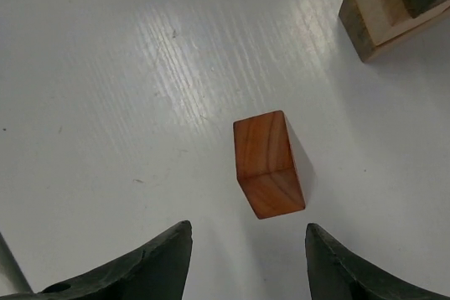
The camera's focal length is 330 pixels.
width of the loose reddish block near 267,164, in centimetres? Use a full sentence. The breadth of the loose reddish block near 267,164 is about 3.0 centimetres.
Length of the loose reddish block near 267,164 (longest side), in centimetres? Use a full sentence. The actual length of the loose reddish block near 267,164 is close to 5.8 centimetres.
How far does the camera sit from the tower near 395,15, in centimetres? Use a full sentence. The tower near 395,15 sits 11.6 centimetres from the camera.
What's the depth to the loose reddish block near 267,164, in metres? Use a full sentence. From the lens, the loose reddish block near 267,164 is about 0.165 metres away.
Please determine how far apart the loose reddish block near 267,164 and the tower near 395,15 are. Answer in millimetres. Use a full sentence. Measured point to point, the loose reddish block near 267,164 and the tower near 395,15 are 82 millimetres apart.
